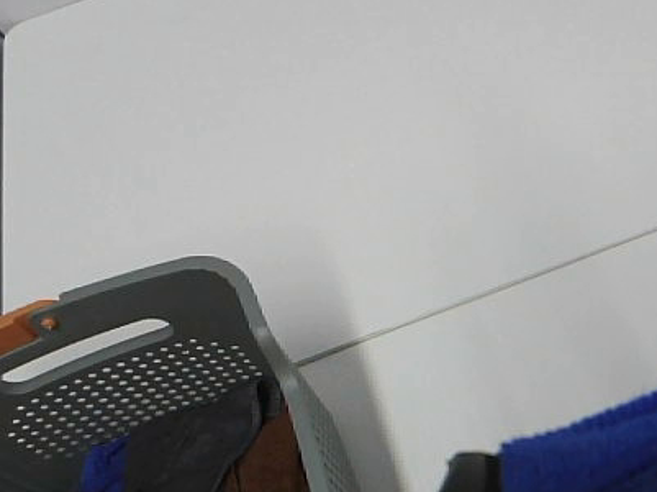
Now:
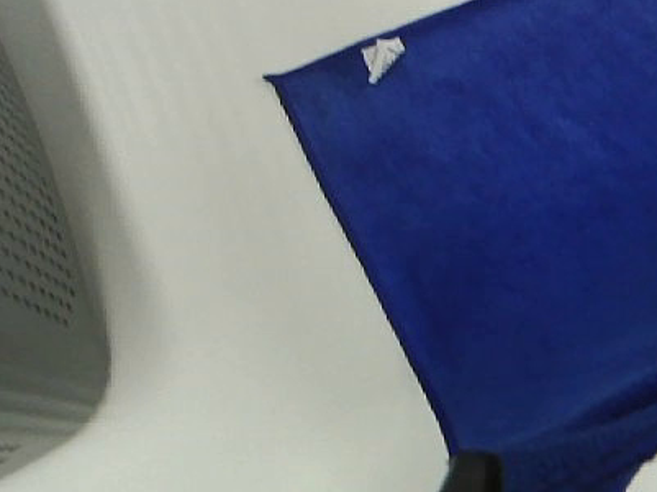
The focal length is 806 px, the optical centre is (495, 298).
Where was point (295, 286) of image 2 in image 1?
out of view
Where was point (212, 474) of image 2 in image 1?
out of view
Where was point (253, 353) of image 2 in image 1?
out of view
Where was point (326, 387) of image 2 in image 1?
out of view
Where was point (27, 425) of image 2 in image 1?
out of view
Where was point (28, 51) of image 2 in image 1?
out of view
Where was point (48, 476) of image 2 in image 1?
out of view
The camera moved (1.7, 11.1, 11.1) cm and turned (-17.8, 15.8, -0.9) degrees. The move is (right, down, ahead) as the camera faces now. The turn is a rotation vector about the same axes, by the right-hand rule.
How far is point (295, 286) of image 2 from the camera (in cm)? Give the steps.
Match in image 1: out of view, so can't triangulate
Depth by eye ≈ 45.4 cm
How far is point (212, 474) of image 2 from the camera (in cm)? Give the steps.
Match in image 1: out of view, so can't triangulate
Depth by eye ≈ 42.6 cm
